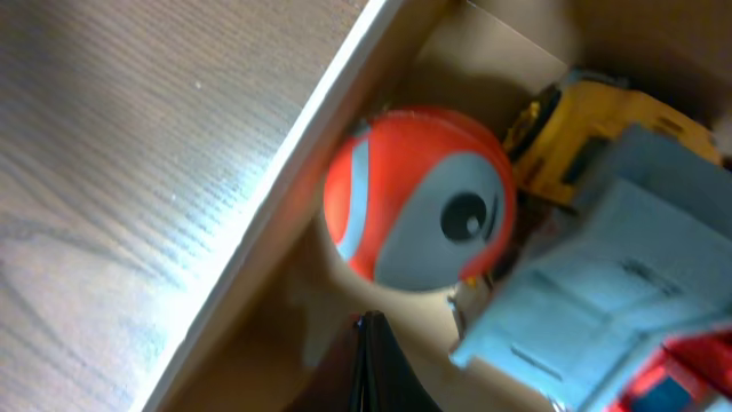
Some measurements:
Query: If something were placed exactly halfway between the light-blue toy at (606, 299) and the orange-and-grey ball toy at (418, 199), would it appear to the left of the light-blue toy at (606, 299)?
Result: Yes
Query: Cropping steadily from the left border, which object starts losing pixels first: the light-blue toy at (606, 299) or the orange-and-grey ball toy at (418, 199)?
Result: The orange-and-grey ball toy
Query: To put the yellow toy at (583, 137) at the image centre by turning the camera, should the camera turn right or left?
Result: Right
Query: If someone blew on the yellow toy at (583, 137) from the side facing the middle of the photo, which way would it drift in the image, left or right?
Result: Right
Query: Were the photo printed and hung upside down on a wall, which of the light-blue toy at (606, 299) or the yellow toy at (583, 137) would be seen nearer the ceiling?
Result: The light-blue toy
